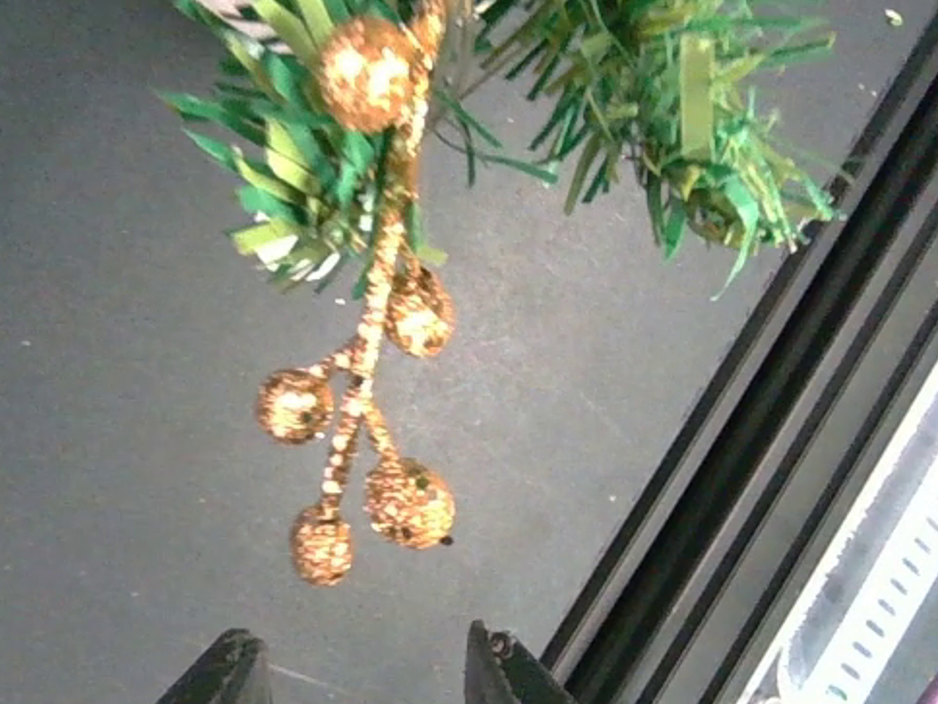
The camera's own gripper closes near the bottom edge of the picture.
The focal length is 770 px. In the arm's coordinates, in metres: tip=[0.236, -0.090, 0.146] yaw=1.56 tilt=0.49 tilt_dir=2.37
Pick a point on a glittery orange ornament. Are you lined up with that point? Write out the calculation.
Glittery orange ornament: at (320, 544)
Where the gripper would land: (213, 475)
Gap right in the image ≈ -0.008 m (measured in the arm's xy plane; from this camera angle, the point appears right of the landing spot)
Gap up in the image ≈ 0.019 m (measured in the arm's xy plane; from this camera angle, the point appears below the landing spot)
Image right, in the arm's axes = (cos(yaw), sin(yaw)) = (cos(1.56), sin(1.56)) = (0.011, 1.000)
Image up, in the arm's axes = (-sin(yaw), cos(yaw)) = (-1.000, 0.011)
Move = gap right × image right + gap up × image up = -0.008 × (0.011, 1.000) + 0.019 × (-1.000, 0.011) = (-0.019, -0.008) m
New position = tip + move = (0.236, -0.090) + (-0.019, -0.008) = (0.217, -0.098) m
Distance to move = √((-0.019)² + (-0.008)²) = 0.021 m
Lined up (within 0.02 m)? 0.021 ≥ 0.02, so no
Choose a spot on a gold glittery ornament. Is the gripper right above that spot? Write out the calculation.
Gold glittery ornament: at (411, 509)
Where the gripper would land: (213, 475)
Gap right in the image ≈ -0.002 m
Gap up in the image ≈ 0.025 m (measured in the arm's xy plane; from this camera angle, the point appears below the landing spot)
Image right, in the arm's axes = (cos(yaw), sin(yaw)) = (cos(1.56), sin(1.56)) = (0.011, 1.000)
Image up, in the arm's axes = (-sin(yaw), cos(yaw)) = (-1.000, 0.011)
Move = gap right × image right + gap up × image up = -0.002 × (0.011, 1.000) + 0.025 × (-1.000, 0.011) = (-0.025, -0.002) m
New position = tip + move = (0.236, -0.090) + (-0.025, -0.002) = (0.211, -0.092) m
Distance to move = √((-0.025)² + (-0.002)²) = 0.025 m
Lined up (within 0.02 m)? 0.025 ≥ 0.02, so no
